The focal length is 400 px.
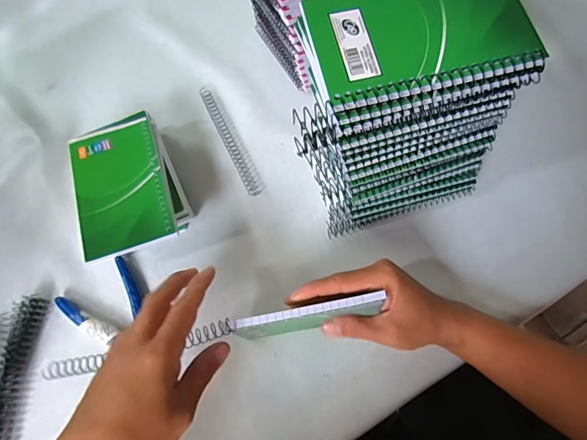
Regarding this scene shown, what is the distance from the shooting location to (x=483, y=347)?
0.315 m

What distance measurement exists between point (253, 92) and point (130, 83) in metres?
0.158

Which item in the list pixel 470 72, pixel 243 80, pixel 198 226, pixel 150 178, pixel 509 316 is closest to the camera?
pixel 470 72

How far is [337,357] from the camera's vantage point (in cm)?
36.6

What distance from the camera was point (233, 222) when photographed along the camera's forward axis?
43.8 centimetres

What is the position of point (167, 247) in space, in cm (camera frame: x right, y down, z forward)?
(-12.6, 2.8, 43.1)

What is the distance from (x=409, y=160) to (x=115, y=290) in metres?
0.313

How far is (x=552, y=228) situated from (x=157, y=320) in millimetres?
379

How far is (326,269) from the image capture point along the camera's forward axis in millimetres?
403

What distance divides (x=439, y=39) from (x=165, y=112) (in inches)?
14.38

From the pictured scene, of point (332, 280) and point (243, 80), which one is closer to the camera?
point (332, 280)

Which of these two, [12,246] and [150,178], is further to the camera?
[12,246]

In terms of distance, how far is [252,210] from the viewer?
438mm

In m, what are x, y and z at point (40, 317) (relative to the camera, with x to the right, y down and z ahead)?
(-0.245, 0.095, 0.432)

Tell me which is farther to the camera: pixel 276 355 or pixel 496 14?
pixel 276 355

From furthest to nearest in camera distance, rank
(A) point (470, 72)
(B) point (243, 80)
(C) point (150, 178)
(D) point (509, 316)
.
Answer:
(B) point (243, 80) → (C) point (150, 178) → (D) point (509, 316) → (A) point (470, 72)

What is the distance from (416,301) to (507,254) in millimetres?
134

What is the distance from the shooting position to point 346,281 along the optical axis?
0.318 metres

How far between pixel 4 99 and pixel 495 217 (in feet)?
1.942

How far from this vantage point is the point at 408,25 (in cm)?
22.9

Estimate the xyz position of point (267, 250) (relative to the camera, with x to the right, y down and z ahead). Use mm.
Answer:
(-25, 31, 420)

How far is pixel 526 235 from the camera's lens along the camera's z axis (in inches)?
15.15

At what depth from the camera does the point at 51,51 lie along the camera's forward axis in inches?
21.85
